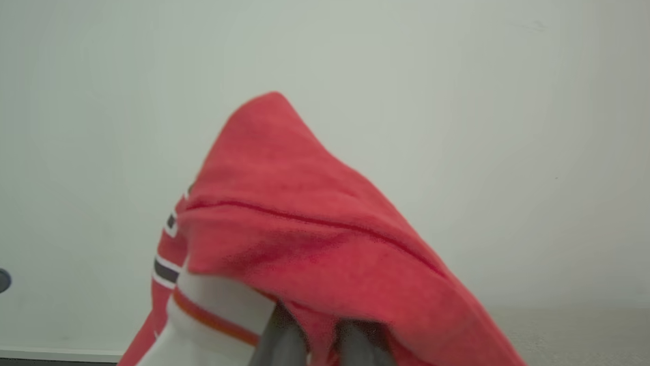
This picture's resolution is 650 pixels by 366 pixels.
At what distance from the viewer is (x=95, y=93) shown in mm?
650

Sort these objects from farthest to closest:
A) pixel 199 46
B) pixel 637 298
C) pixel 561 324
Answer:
pixel 637 298
pixel 199 46
pixel 561 324

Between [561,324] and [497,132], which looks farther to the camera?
[497,132]

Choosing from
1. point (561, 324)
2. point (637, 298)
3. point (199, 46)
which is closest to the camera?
point (561, 324)

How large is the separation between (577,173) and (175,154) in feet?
2.842

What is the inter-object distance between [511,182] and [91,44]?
2.884ft

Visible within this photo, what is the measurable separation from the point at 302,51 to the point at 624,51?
26.43 inches

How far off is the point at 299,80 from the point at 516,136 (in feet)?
1.536

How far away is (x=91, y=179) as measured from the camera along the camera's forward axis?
26.40 inches

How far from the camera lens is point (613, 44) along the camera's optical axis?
69.9 cm

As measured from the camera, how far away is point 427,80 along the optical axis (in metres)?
0.689

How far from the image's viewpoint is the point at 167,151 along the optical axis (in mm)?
675

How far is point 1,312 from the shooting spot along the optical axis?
693mm

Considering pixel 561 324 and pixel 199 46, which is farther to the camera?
pixel 199 46

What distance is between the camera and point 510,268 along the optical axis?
0.762 metres

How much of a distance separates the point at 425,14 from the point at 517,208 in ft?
1.478

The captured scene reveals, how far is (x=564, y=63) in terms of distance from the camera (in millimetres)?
699

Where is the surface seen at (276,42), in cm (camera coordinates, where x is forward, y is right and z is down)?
(66.1, -9.2, -25.9)

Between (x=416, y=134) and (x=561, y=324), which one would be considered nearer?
(x=561, y=324)

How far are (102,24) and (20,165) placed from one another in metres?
0.320

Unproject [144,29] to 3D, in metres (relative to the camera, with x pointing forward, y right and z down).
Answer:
(0.641, -0.328, -0.276)

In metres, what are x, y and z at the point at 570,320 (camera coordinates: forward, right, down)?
(0.466, 0.373, 0.206)

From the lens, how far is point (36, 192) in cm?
66.5
